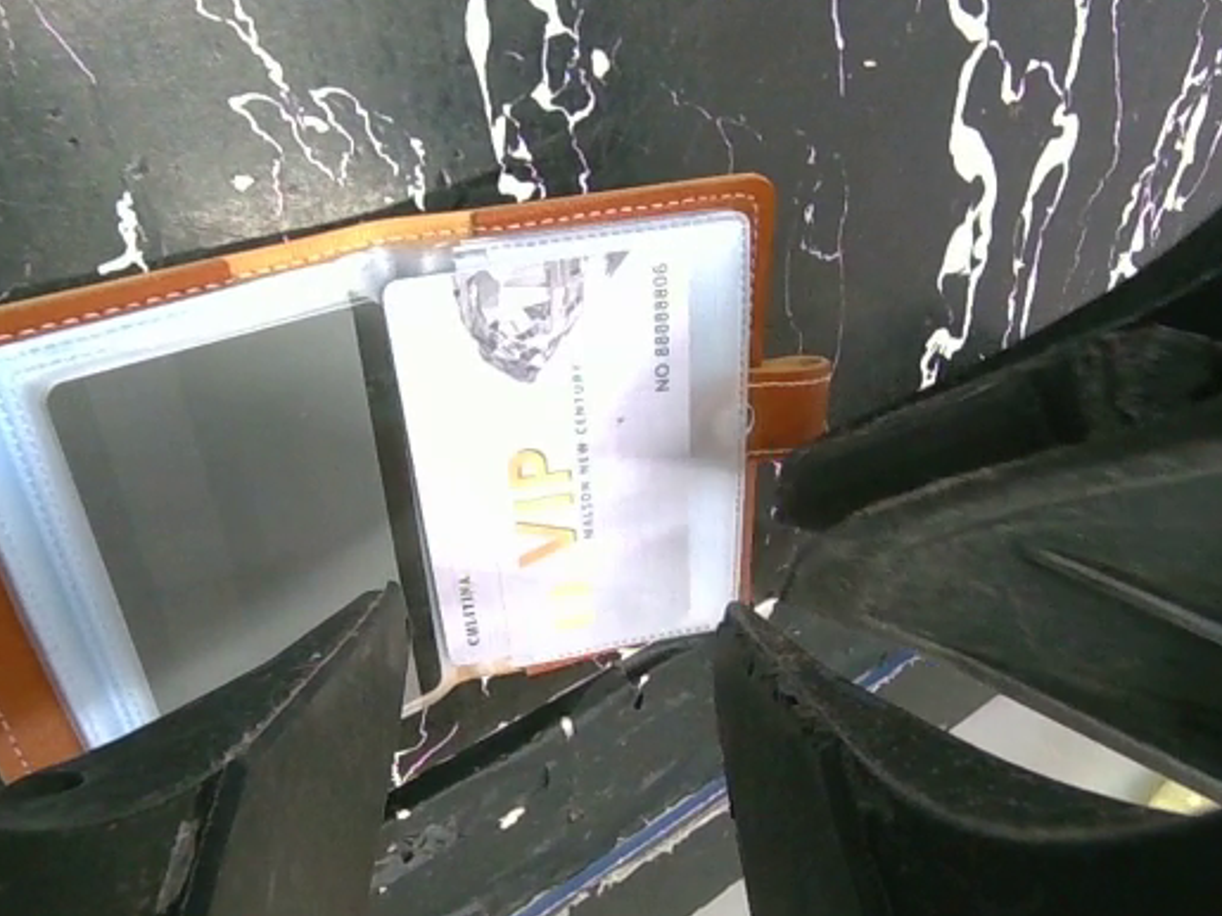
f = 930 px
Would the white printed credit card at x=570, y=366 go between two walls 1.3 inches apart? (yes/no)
no
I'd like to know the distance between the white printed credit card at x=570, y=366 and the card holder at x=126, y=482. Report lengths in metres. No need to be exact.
0.07 metres or so.
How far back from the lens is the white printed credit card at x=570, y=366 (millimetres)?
Its depth is about 163 millimetres.
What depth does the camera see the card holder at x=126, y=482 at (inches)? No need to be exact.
Roughly 6 inches.
